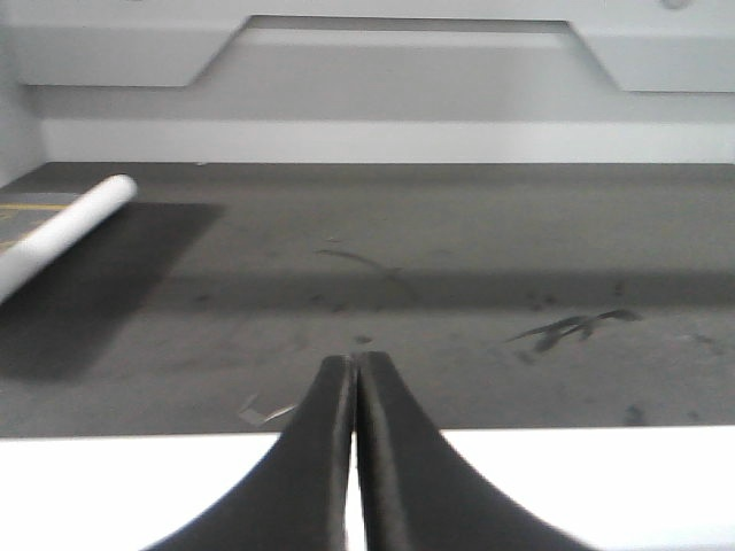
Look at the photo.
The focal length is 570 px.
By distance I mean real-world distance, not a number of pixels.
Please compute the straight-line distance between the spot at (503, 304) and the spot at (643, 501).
~0.243 metres
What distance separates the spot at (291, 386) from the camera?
~0.403 metres
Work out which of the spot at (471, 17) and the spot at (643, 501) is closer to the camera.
the spot at (643, 501)
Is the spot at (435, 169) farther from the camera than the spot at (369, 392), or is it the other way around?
the spot at (435, 169)
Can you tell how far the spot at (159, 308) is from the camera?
~0.506 metres
